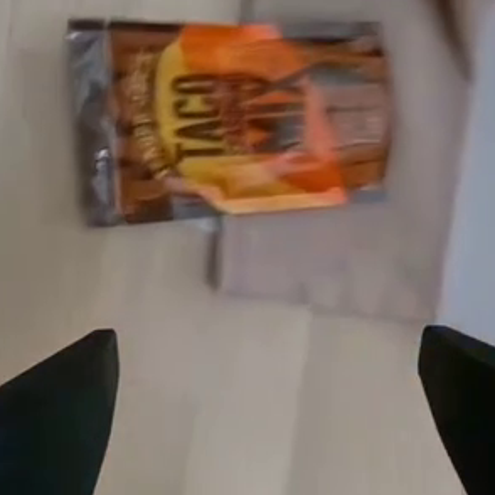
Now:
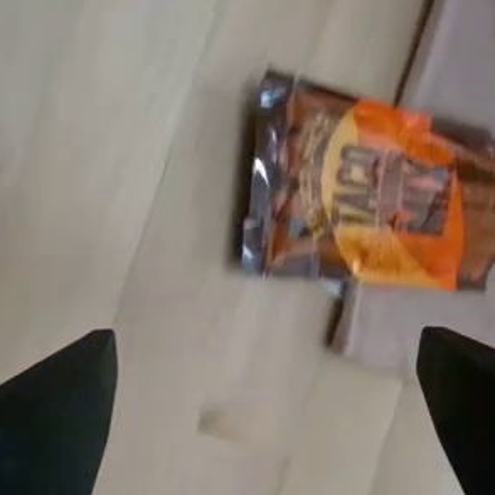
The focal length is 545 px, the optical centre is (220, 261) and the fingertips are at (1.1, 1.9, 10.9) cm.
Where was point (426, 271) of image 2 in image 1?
[303, 190]
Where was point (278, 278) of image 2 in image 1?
[140, 225]
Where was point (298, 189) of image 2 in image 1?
[134, 133]
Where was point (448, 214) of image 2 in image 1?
[313, 125]
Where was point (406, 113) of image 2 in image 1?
[249, 27]
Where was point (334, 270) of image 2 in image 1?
[194, 206]
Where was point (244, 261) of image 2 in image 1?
[98, 214]
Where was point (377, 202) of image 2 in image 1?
[223, 128]
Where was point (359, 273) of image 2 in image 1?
[224, 205]
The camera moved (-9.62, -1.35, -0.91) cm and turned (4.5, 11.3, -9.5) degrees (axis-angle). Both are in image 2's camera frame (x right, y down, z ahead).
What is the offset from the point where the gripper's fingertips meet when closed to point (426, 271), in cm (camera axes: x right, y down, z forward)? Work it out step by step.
In image 1: (303, 190)
Lens distortion: small
Corrected for the turn = (303, 190) rotated by (-4.5, -11.3, 9.5) degrees = (202, 239)
Shift in x = 202 − 426 = -224 px
Pixels from centre = 202 − 220 = -18 px
Depth = (focal length × move right − pixels from centre × move ahead) / shift = (545 × (-9.62) − (-18) × (-0.91)) / (-224) = (-5242.9 − 16.38) / (-224) = -5259.28 / (-224) = 23.5 cm
Right of the camera = (x − centre x) × depth / focal length = (426 − 220) × 23.5 / 545 = 8.9 cm
Down from the camera = (y − centre y) × depth / focal length = (271 − 261) × 23.5 / 545 = 0.4 cm
From the fingertips = (right, down, depth) − fingertips = (8.9, 0.4, 23.5) − (1.1, 1.9, 10.9) = (7.8, -1.5, 12.6) cm
If I closed now, would that point be between the fingertips? no
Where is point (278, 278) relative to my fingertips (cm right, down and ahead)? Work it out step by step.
In image 1: (140, 225)
Lens distortion: small
Corrected for the turn = (140, 225) rotated by (-4.5, -11.3, 9.5) degrees = (30, 245)
Shift in x = 30 − 278 = -248 px
Pixels from centre = 30 − 220 = -190 px
Depth = (focal length × move right − pixels from centre × move ahead) / shift = (545 × (-9.62) − (-190) × (-0.91)) / (-248) = (-5242.9 − 172.9) / (-248) = -5415.8 / (-248) = 21.8 cm
Right of the camera = (x − centre x) × depth / focal length = (278 − 220) × 21.8 / 545 = 2.3 cm
Down from the camera = (y − centre y) × depth / focal length = (278 − 261) × 21.8 / 545 = 0.7 cm
From the fingertips = (right, down, depth) − fingertips = (2.3, 0.7, 21.8) − (1.1, 1.9, 10.9) = (1.2, -1.2, 10.9) cm
If I closed now, would that point be between the fingertips? no
